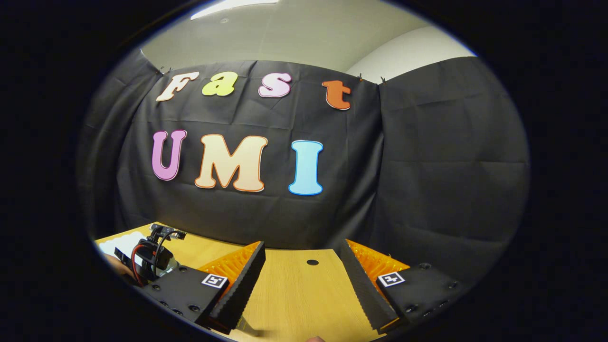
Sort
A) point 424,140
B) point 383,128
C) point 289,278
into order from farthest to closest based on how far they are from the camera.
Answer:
point 383,128
point 424,140
point 289,278

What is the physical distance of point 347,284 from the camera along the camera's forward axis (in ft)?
1.401

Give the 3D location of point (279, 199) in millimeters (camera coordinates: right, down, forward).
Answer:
(-125, 136, 724)

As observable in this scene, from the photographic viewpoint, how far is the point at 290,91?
794 millimetres

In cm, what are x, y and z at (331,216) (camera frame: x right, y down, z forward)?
(14.6, 25.3, 78.4)

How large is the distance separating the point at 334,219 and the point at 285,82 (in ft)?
3.230

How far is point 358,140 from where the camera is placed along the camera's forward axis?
0.837m

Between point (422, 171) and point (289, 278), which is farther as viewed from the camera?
point (422, 171)

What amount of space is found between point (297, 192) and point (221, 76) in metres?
1.005

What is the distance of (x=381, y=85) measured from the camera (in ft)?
3.000

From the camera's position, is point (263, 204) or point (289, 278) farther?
point (263, 204)

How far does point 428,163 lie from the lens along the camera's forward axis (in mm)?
578

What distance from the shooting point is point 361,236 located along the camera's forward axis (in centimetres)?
84.1

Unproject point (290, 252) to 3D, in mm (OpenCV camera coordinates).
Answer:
(-71, 454, 690)

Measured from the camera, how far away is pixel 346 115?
0.855m

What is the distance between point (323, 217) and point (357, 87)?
1.054 meters

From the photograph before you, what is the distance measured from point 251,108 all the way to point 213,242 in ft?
2.833

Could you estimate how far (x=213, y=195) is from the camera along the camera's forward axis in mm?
654

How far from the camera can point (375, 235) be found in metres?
0.793

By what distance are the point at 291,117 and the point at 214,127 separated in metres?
0.436

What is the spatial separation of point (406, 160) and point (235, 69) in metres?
1.291

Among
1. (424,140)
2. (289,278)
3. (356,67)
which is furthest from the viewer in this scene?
(356,67)
